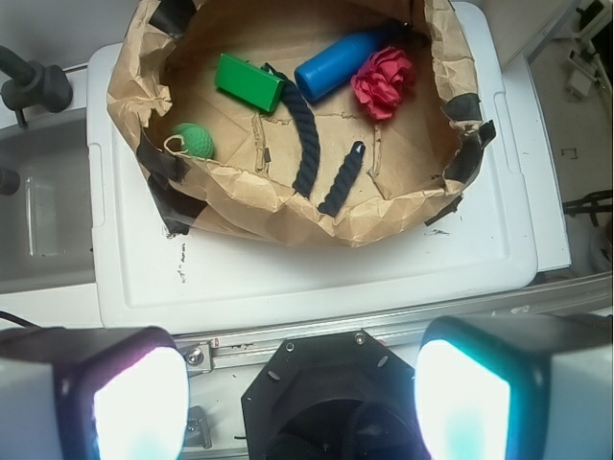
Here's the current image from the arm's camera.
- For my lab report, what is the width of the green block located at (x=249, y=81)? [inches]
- 1.2 in
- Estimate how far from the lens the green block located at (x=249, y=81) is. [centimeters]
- 28.9 cm
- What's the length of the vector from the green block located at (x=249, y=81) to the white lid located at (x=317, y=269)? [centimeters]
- 18.6 cm
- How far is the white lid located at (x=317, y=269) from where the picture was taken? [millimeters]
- 301 mm
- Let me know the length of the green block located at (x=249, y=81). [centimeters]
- 6.5 cm
